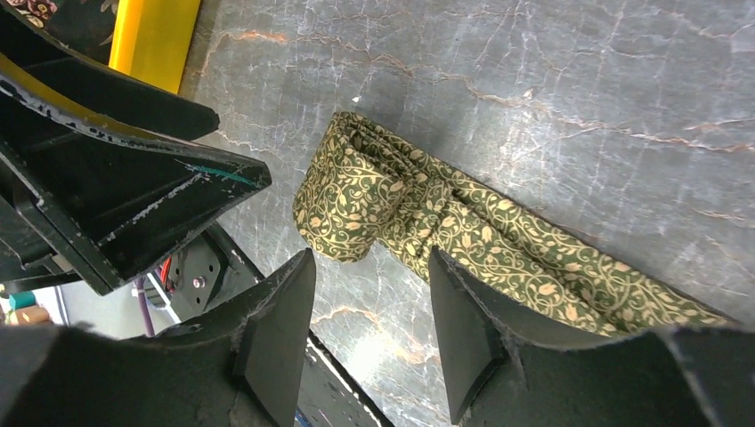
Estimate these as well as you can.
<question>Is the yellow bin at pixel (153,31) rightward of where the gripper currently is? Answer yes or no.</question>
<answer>No</answer>
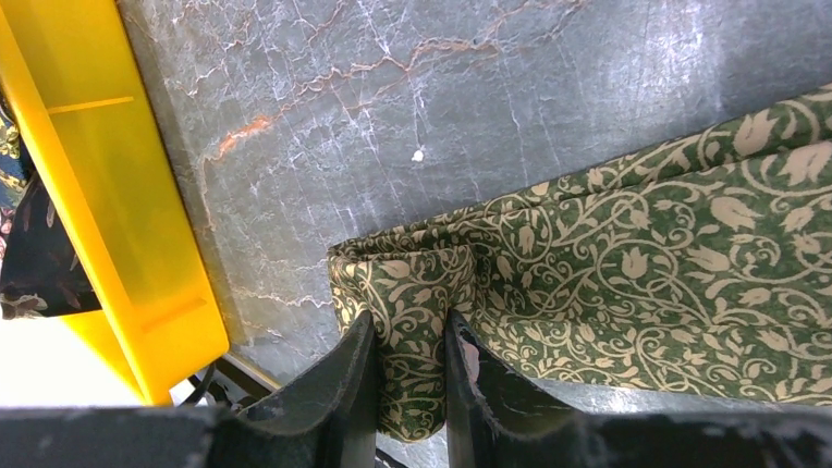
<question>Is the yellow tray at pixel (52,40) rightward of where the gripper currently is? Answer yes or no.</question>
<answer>No</answer>
